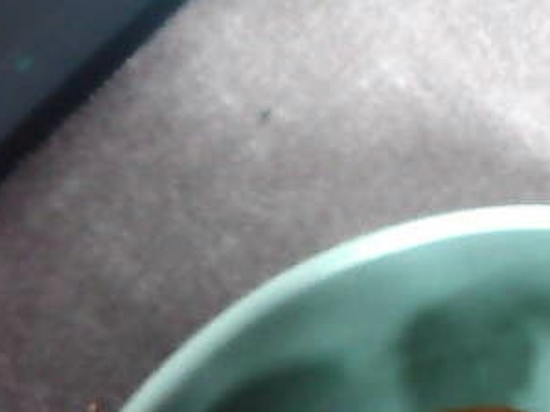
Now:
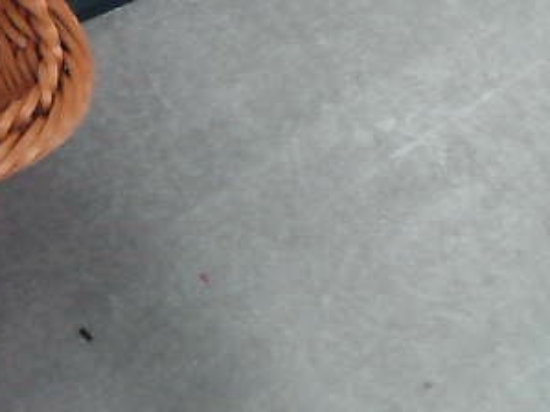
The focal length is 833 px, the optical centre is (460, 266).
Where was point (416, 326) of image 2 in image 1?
out of view
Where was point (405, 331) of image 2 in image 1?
out of view
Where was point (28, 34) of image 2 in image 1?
out of view
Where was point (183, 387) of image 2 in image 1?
out of view
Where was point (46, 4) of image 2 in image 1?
out of view
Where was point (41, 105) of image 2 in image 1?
out of view
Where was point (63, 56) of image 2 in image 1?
out of view
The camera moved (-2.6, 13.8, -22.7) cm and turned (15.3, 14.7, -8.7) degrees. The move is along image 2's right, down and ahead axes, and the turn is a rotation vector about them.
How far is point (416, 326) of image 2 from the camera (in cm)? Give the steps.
In image 1: out of view, so can't triangulate
Depth ~ 33.0 cm
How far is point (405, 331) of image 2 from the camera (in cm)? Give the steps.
In image 1: out of view, so can't triangulate
Depth ~ 32.8 cm
